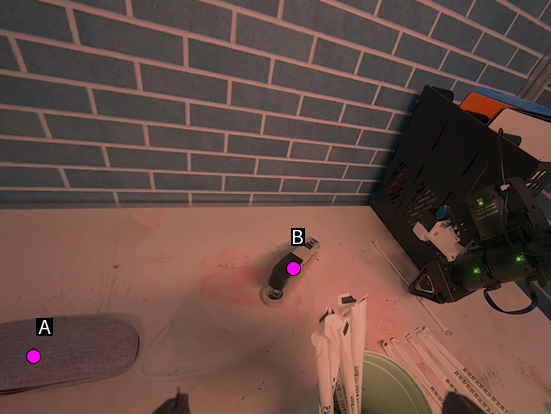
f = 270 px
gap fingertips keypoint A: 335 millimeters.
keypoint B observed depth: 418 millimeters.
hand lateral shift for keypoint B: 34 millimeters to the left.
